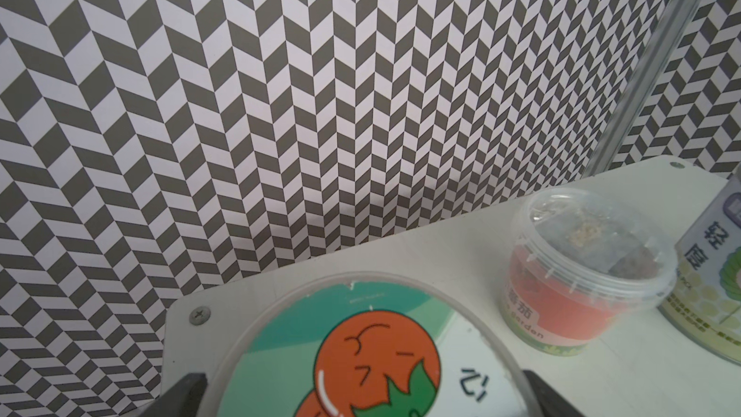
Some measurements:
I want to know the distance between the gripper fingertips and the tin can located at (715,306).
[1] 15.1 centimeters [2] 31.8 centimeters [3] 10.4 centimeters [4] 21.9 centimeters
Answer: [4] 21.9 centimeters
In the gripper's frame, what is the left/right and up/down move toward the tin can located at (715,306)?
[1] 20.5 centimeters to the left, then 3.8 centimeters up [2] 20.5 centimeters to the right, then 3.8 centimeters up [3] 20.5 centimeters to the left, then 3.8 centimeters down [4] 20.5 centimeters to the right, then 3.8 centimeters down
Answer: [4] 20.5 centimeters to the right, then 3.8 centimeters down
